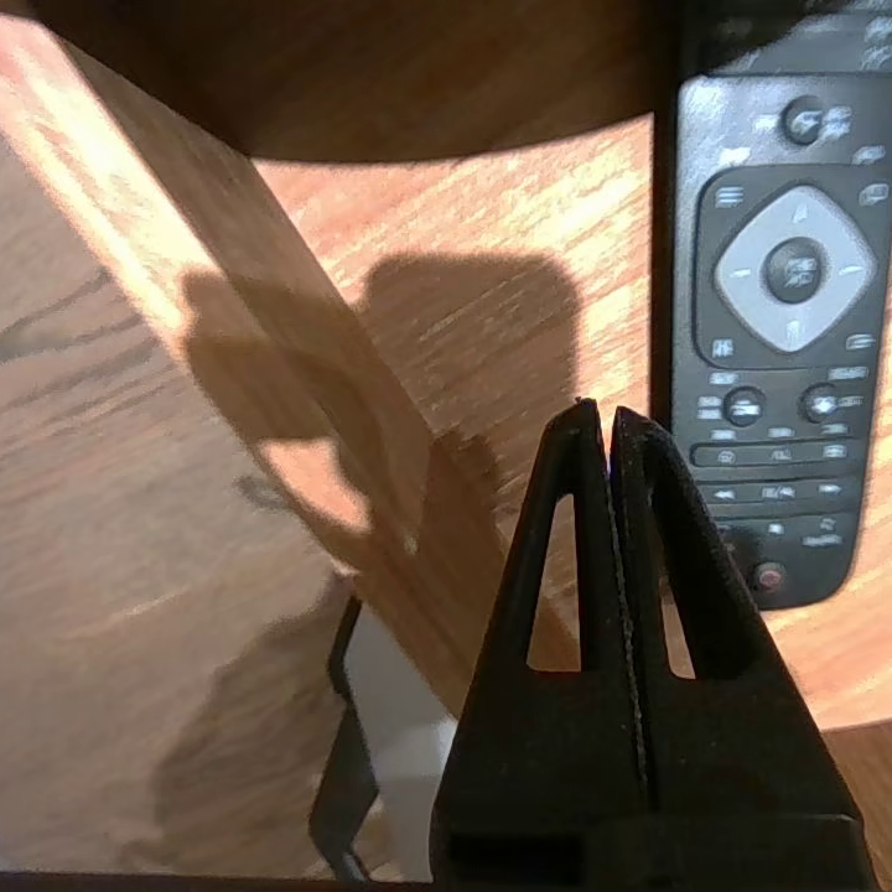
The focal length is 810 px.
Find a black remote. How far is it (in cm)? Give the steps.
Position in the image: (778, 140)
Edges: (656, 286), (885, 309)
Size in pixels = √((885 − 656)² + (309 − 286)²) = 230 px
Real size ≈ 4.7 cm
Depth = focal length × real size / size in pixels = 810 × 4.7 / 230 = 16.6 cm
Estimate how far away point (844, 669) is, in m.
0.216
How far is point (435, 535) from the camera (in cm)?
15.1
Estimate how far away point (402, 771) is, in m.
0.519
